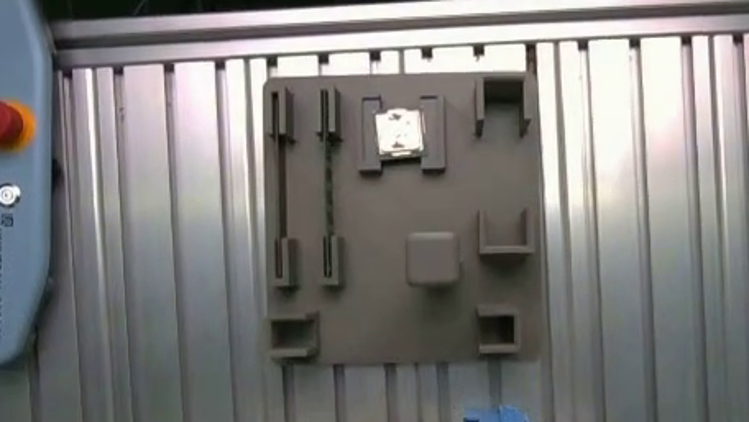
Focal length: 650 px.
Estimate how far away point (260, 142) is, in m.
0.499
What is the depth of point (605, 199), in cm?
50.0
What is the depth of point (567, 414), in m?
0.501
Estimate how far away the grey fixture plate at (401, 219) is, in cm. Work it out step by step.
Physical size ≈ 21.9 cm
Opposite edges: (399, 75), (405, 364)
Size in the image = sqrt((405 - 399)^2 + (364 - 75)^2) = 289 px
Distance = focal length * physical size / size in the image = 650 * 21.9 / 289 = 49.3 cm
